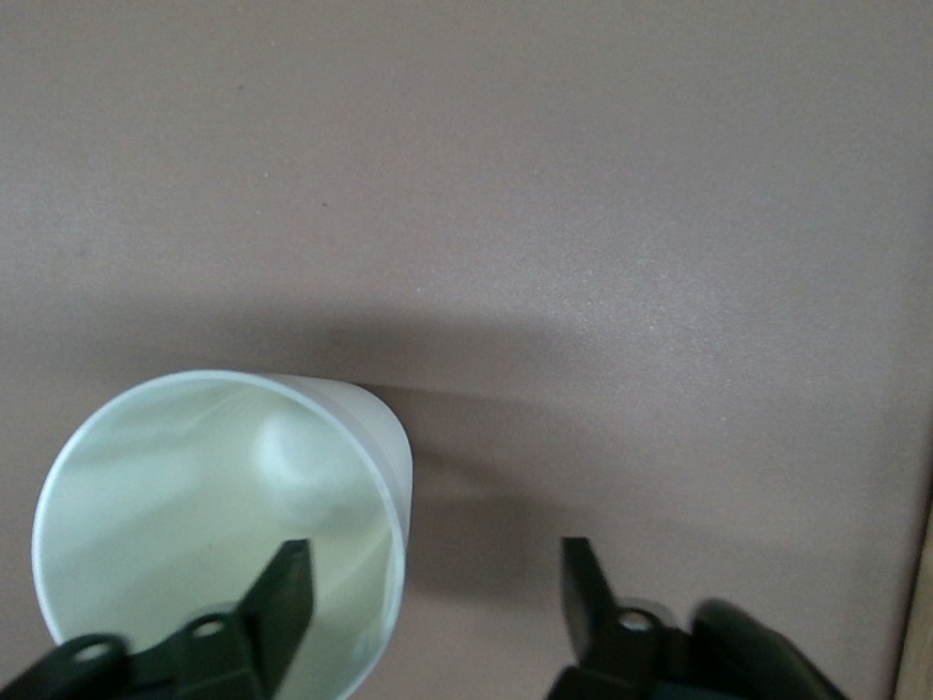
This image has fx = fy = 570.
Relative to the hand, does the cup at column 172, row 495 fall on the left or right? Left.
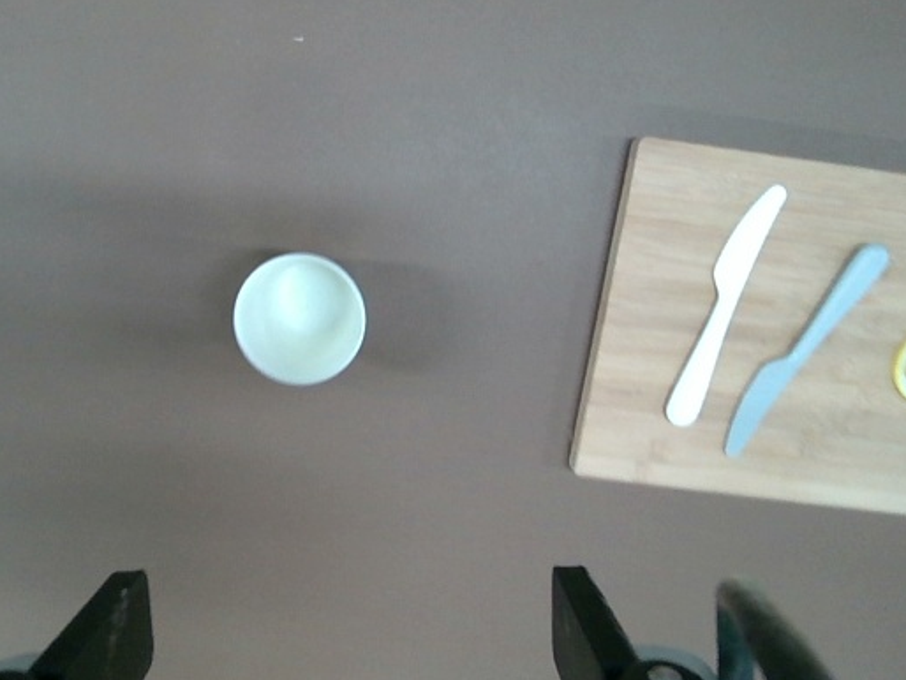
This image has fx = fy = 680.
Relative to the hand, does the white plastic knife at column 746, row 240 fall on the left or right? Right.
